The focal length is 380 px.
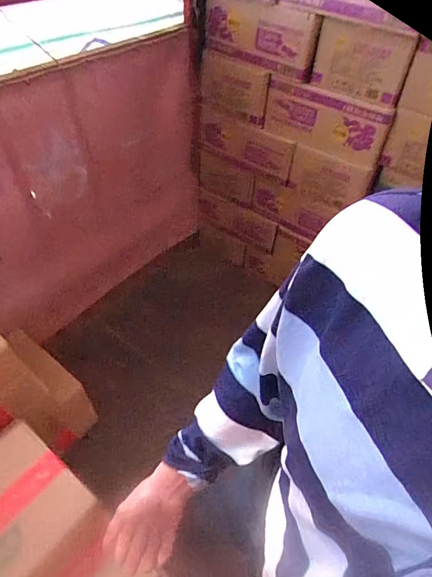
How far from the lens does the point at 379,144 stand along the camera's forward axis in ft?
4.471

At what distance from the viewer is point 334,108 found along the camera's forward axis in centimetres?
133.8

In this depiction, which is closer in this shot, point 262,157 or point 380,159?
point 380,159

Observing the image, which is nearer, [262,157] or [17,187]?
[17,187]

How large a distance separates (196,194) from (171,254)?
0.315 m

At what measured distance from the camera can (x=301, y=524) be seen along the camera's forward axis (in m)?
0.334

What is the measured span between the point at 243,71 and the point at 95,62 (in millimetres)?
529

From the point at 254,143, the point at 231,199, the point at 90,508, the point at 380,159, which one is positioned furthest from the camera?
the point at 231,199

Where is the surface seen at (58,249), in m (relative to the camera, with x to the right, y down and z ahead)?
(-0.601, -0.150, 1.467)

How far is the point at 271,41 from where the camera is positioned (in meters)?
1.332

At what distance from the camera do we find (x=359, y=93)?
4.239ft

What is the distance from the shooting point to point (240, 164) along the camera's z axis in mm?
1568

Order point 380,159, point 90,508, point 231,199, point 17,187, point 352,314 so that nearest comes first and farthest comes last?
point 352,314
point 90,508
point 17,187
point 380,159
point 231,199

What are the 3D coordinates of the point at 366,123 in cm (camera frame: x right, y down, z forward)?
(52.5, -57.6, 134.0)

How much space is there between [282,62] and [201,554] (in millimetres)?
1532

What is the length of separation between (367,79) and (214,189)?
70.7cm

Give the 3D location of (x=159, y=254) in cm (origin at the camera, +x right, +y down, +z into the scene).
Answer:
(-27.7, -16.8, 188.1)

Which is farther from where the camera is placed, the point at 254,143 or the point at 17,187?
the point at 254,143

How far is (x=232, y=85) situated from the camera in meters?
1.438

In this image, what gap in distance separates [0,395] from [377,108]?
1452 mm

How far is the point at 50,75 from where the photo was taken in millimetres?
1049

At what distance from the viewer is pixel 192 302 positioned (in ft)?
6.572

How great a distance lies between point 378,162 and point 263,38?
23.07 inches
